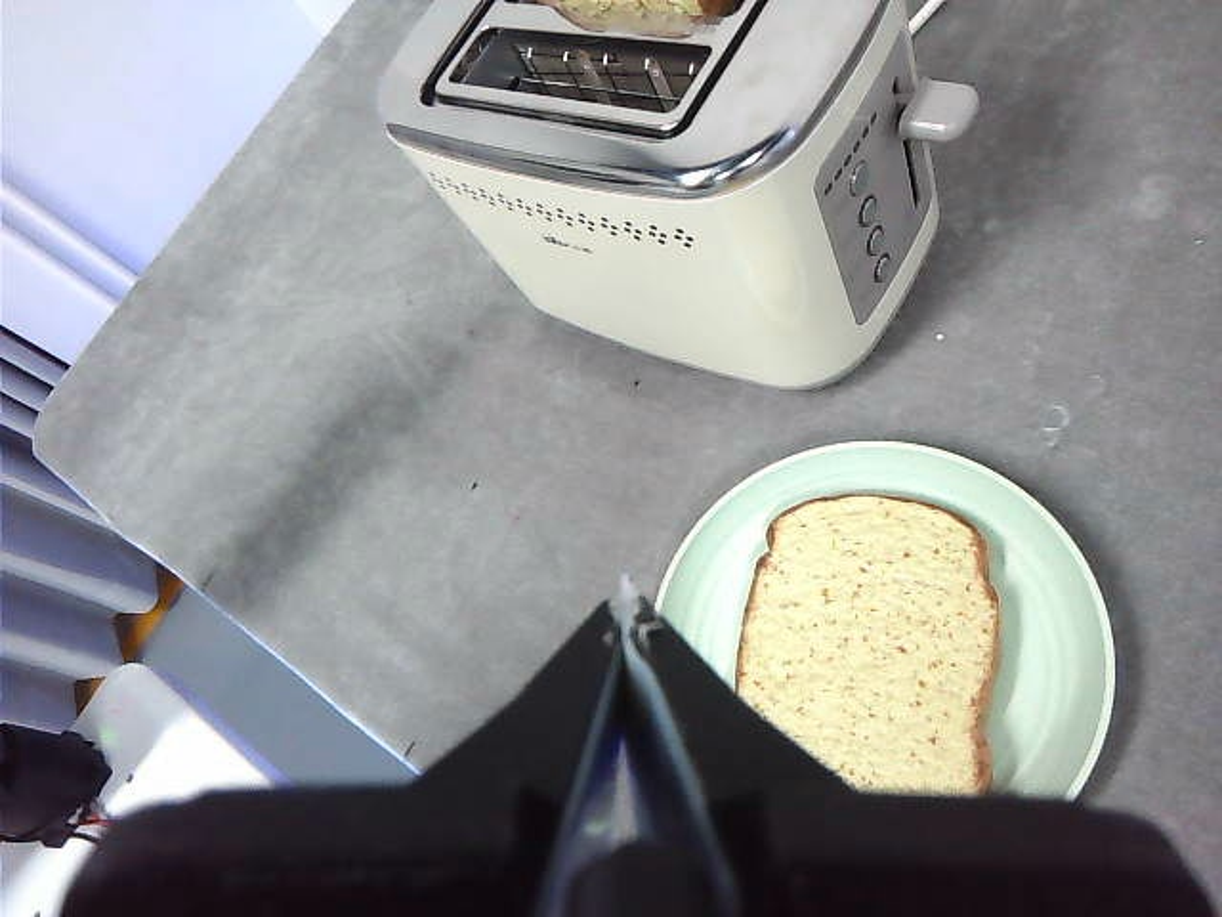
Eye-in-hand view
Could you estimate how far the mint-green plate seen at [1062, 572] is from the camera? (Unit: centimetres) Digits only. 37.5
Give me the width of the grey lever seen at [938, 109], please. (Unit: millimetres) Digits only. 28
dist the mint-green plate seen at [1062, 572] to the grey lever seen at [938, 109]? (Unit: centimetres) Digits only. 20.6
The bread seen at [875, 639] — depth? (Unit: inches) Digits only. 15.2
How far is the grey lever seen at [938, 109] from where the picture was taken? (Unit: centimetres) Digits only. 37.1
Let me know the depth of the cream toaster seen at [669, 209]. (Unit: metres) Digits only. 0.358
